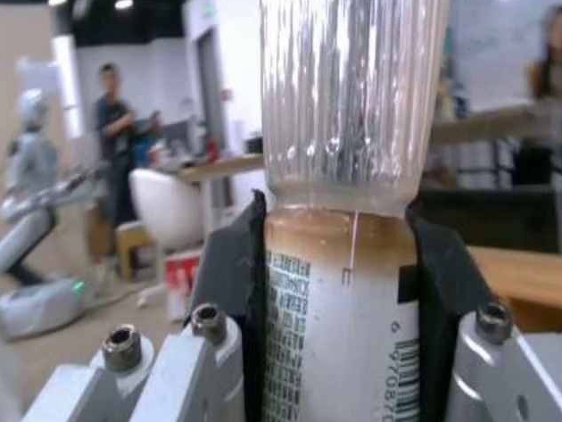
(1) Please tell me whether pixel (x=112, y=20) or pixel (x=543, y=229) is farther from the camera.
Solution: pixel (x=112, y=20)
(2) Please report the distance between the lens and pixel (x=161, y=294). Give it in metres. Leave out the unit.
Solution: 3.2
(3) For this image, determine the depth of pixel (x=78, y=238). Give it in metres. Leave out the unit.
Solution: 3.9
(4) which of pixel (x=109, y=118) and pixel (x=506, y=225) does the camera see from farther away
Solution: pixel (x=109, y=118)
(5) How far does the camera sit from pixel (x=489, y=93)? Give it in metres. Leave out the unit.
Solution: 2.4
